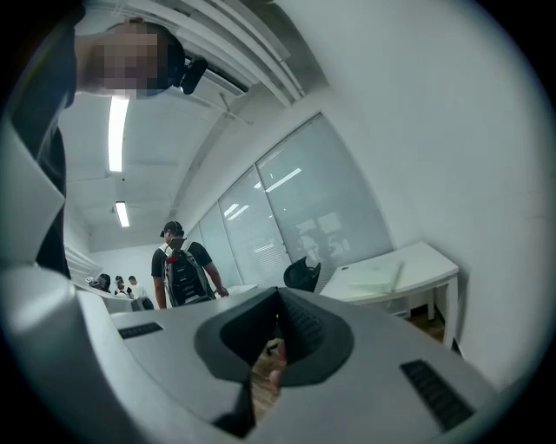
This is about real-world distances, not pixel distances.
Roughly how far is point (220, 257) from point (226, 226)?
0.68 m

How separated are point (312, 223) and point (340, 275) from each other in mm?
602

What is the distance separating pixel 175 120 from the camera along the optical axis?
5.352 ft

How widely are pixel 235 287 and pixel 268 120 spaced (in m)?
2.70

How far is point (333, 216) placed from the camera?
49.11 inches

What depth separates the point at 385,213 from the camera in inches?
38.20

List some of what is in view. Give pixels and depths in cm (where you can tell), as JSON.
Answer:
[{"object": "backpack", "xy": [183, 264]}, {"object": "folder", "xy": [375, 280], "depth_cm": 60.2}]

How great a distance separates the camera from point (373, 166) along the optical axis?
39.06 inches

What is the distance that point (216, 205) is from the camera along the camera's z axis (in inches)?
95.37

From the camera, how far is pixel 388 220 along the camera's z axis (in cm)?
95.5

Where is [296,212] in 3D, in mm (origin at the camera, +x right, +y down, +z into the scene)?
(200, -114, 1478)

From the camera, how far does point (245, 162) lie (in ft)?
6.33

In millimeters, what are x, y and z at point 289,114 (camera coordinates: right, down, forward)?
(142, -1445, 1456)

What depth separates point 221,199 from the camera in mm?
2323

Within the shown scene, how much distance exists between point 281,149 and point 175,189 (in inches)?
122.38

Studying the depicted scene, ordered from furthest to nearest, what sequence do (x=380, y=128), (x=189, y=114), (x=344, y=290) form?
1. (x=189, y=114)
2. (x=380, y=128)
3. (x=344, y=290)

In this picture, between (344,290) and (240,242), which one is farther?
(240,242)

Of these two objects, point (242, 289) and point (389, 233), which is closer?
point (389, 233)
